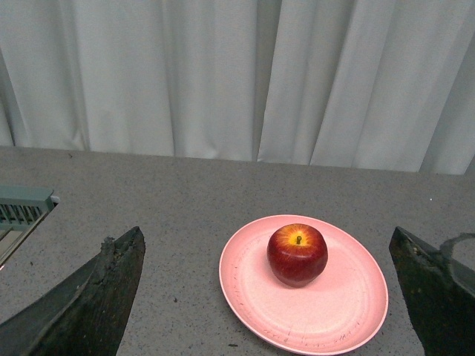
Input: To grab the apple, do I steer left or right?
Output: Right
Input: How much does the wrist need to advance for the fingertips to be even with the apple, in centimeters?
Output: 19.6 centimeters
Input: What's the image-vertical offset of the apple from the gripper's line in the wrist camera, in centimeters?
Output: 19.7 centimeters down
